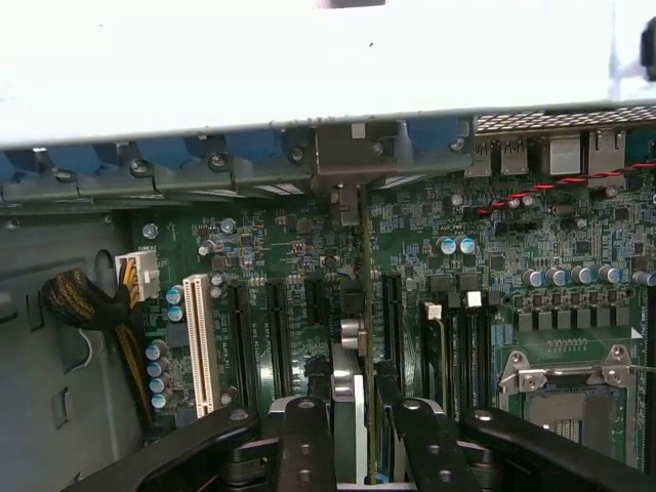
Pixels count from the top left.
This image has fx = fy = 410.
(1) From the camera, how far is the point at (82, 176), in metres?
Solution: 0.103 metres.
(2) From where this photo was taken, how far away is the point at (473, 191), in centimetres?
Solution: It's roughly 21.0 centimetres from the lens.
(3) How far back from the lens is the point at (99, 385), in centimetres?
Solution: Approximately 18.9 centimetres.
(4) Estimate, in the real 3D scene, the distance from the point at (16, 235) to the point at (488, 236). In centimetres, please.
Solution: About 20.9 centimetres apart.
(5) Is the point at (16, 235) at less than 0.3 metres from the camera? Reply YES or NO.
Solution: YES
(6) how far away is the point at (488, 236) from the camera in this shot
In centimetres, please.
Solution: The camera is 21.3 centimetres from the point at (488, 236).
